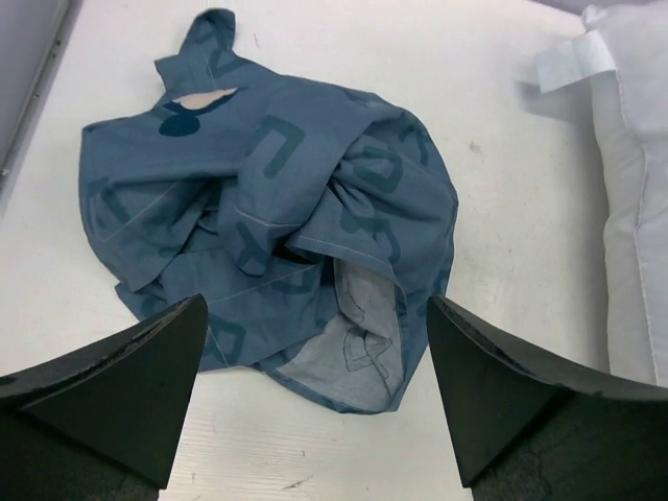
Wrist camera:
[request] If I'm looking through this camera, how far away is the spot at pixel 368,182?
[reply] 12 in
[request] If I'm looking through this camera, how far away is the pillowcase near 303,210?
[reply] 11 in
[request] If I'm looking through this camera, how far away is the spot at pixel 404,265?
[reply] 14 in
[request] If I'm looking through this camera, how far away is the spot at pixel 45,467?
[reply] 3 in
